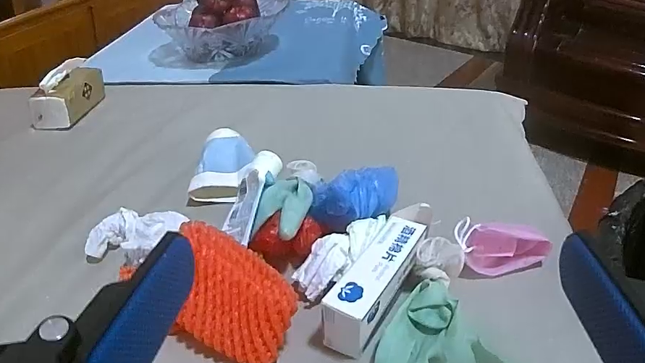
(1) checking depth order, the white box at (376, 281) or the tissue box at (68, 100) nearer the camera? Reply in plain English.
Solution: Looking at the white box at (376, 281) and the tissue box at (68, 100), what sits nearer the lens is the white box.
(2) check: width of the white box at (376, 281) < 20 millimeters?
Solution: no
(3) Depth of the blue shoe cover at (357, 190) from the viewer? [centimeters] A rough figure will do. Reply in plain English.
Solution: From the viewpoint of this photo, the blue shoe cover at (357, 190) is 37 centimeters away.
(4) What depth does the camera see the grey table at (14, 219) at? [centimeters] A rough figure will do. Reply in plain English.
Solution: The grey table at (14, 219) lies at roughly 37 centimeters from the camera.
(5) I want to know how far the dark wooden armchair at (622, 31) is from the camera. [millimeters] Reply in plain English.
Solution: Measured from the camera, the dark wooden armchair at (622, 31) is 1665 millimeters away.
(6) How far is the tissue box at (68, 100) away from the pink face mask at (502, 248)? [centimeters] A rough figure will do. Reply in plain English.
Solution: The distance from the tissue box at (68, 100) to the pink face mask at (502, 248) is 61 centimeters.
